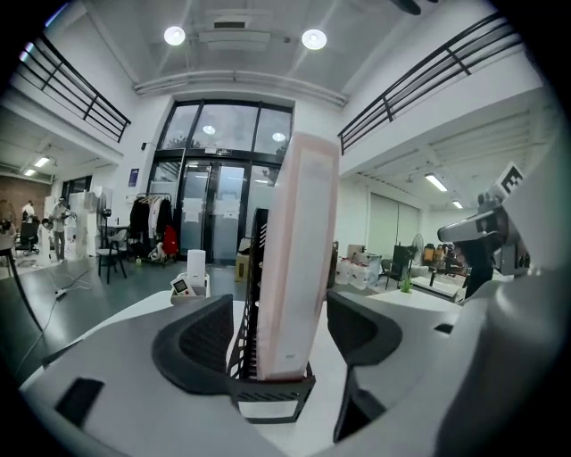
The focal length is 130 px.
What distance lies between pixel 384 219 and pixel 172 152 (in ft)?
20.830

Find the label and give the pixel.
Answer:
(287, 356)

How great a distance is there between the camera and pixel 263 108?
3025mm

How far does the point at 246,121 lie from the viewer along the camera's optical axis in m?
2.950

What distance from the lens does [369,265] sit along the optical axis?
2.801 m

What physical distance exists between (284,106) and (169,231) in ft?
14.518

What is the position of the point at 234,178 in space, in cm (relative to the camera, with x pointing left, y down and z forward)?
(109.3, -116.8, 294.0)

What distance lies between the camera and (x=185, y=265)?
2.533 m

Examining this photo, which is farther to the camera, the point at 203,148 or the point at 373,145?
the point at 203,148

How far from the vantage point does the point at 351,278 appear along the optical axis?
8.114 feet

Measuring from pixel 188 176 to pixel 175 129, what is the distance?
1.573 m

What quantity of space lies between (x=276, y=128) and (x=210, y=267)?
3838 mm

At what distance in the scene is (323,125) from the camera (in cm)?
305.3

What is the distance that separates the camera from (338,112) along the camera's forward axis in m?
3.126

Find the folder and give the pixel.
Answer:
[298,250]

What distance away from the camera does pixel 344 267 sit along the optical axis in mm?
2426

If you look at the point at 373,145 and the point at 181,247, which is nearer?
the point at 373,145

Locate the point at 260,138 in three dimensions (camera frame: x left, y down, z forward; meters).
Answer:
(0.536, -2.306, 3.041)
